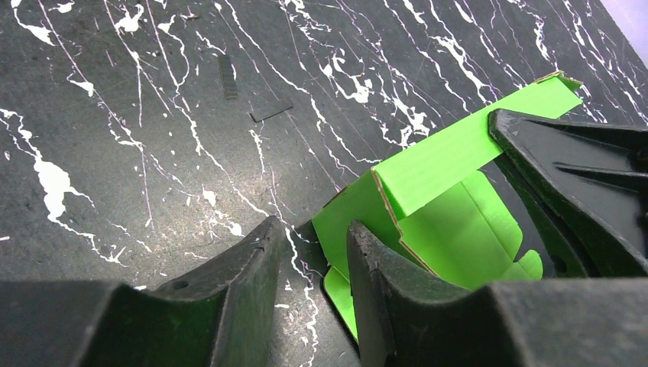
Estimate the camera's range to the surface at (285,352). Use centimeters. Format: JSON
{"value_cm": 16.9}
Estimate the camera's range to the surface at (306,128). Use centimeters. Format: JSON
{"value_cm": 21.4}
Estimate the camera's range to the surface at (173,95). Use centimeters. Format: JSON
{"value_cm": 18.3}
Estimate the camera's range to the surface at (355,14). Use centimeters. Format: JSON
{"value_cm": 26.4}
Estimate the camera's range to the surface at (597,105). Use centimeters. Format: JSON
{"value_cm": 40.0}
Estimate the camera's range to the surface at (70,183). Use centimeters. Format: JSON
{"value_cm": 15.1}
